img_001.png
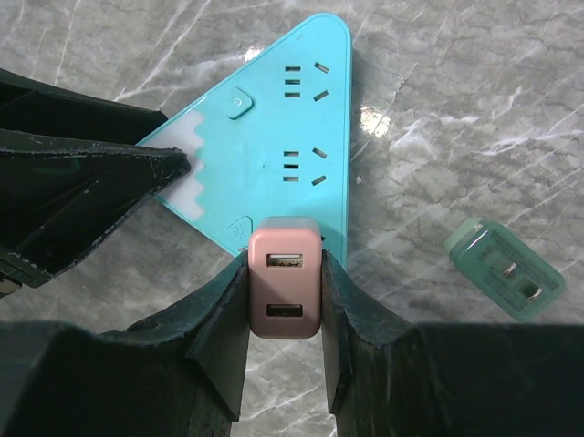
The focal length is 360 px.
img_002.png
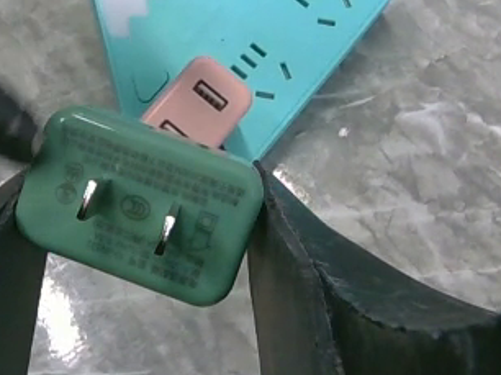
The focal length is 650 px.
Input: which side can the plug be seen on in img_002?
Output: left
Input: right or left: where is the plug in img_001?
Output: right
